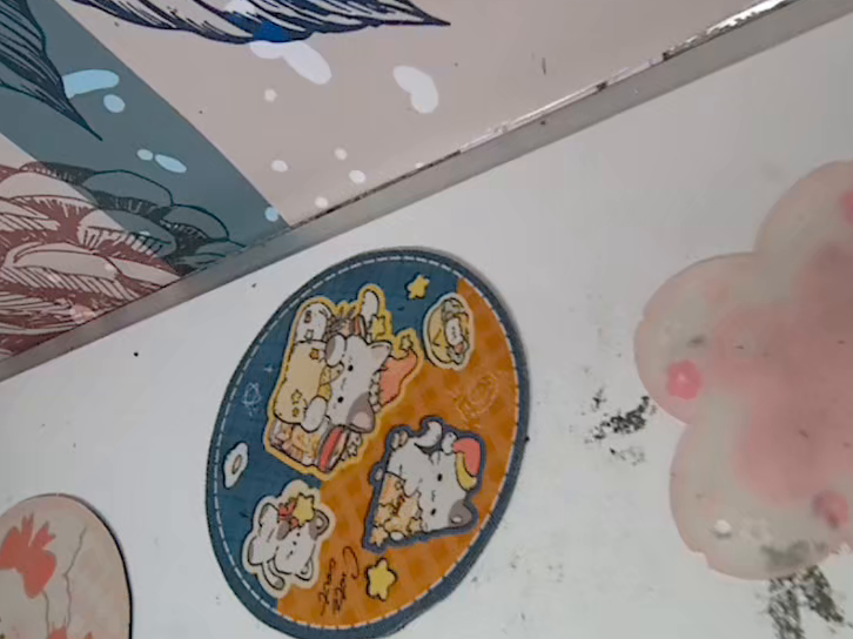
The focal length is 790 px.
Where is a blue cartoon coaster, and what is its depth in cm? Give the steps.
Position in the image: (375, 405)
Edge pixels: (285, 631), (448, 259)
Size in the image = sqrt((448 - 285)**2 + (631 - 259)**2) = 406 px
Physical size ~ 18.0 cm
Distance = focal length * physical size / size in the image = 790 * 18.0 / 406 = 35.0 cm
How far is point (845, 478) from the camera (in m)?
0.28
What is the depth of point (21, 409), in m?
0.51
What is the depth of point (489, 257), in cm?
37.5
